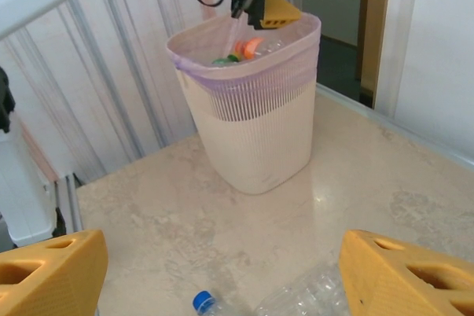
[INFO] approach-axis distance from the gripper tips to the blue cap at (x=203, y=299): 22.5cm
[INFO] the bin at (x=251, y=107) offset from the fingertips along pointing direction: 39.3cm
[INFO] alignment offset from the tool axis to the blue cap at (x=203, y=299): 2.8cm to the left, 35.1cm down
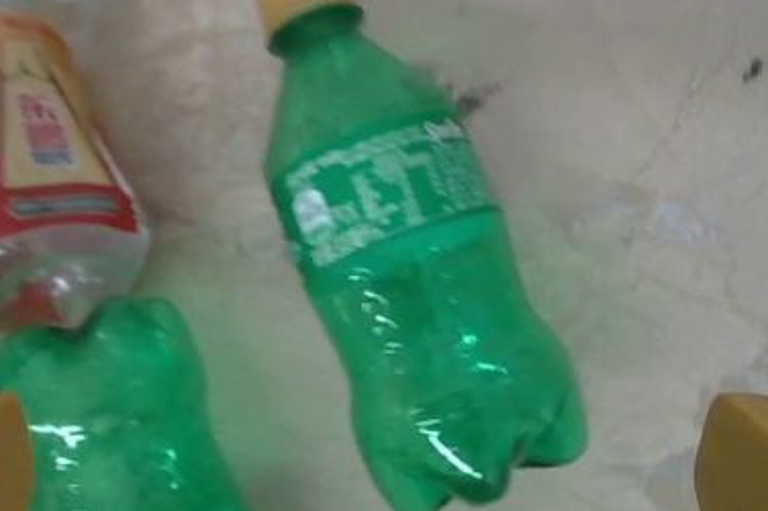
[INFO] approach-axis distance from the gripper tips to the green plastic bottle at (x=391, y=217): 10.7cm
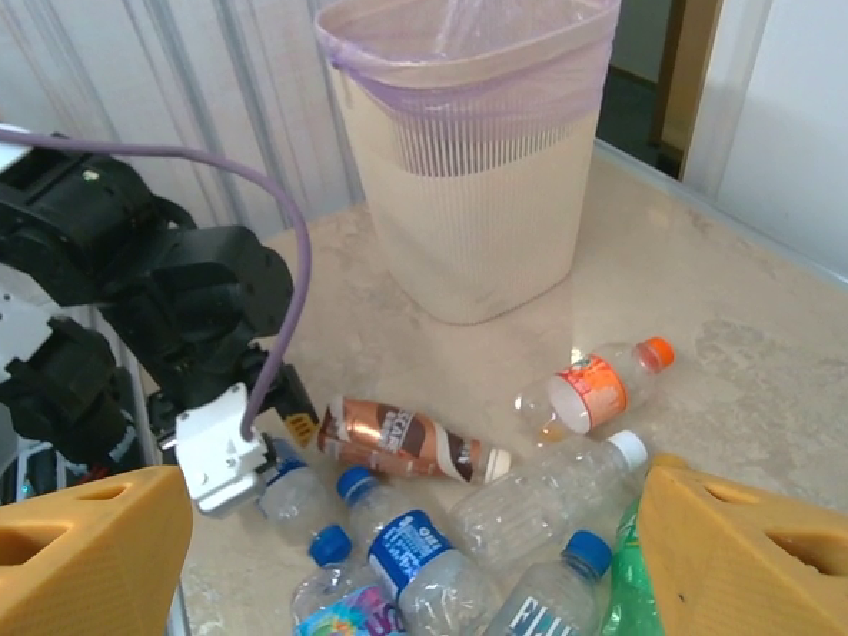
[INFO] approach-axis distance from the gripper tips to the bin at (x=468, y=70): 38.1cm
